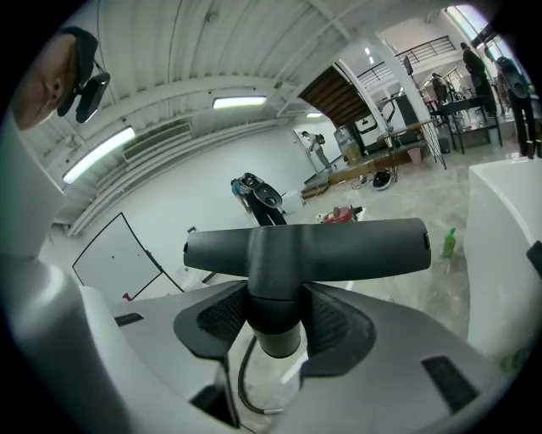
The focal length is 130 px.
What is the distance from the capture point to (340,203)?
7.034 ft

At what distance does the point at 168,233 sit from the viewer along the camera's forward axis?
223.1cm

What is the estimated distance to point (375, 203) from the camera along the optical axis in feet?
4.94

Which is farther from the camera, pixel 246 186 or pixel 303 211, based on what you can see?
pixel 303 211

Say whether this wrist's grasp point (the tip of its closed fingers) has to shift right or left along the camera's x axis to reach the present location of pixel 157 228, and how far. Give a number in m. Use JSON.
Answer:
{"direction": "left", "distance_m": 2.435}

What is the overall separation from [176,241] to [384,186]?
13.007 ft

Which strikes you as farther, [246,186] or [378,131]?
[378,131]

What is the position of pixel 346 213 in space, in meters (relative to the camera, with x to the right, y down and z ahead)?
(0.595, -0.055, 0.975)

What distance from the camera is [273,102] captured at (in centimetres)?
258.7

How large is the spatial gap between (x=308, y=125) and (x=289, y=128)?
3.538ft

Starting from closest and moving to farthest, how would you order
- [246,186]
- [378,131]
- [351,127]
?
[246,186], [378,131], [351,127]

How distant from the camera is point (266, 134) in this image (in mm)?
3566

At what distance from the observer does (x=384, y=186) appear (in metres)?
1.59

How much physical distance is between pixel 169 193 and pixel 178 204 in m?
0.32

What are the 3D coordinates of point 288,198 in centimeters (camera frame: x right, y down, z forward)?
(35.2, -53.7, 323.0)

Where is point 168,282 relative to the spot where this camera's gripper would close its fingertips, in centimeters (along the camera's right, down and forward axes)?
(-211.5, 120.0, 185.2)

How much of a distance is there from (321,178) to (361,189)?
1.68 metres

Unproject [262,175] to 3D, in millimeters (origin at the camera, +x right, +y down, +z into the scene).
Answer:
(-324, -1245, 3436)

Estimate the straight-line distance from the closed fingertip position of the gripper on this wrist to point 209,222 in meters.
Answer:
2.98

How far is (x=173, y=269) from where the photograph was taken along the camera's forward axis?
220.4 cm

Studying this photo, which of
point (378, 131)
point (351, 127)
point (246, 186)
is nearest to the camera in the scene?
point (246, 186)

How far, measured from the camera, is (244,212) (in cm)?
312.7

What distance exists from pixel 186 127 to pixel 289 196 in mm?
2716

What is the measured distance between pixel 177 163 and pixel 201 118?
1.12 m

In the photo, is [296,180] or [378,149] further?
[296,180]

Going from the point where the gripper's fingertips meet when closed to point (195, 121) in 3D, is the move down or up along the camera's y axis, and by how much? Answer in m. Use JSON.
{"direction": "up", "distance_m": 2.052}

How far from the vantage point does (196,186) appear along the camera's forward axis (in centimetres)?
260.2
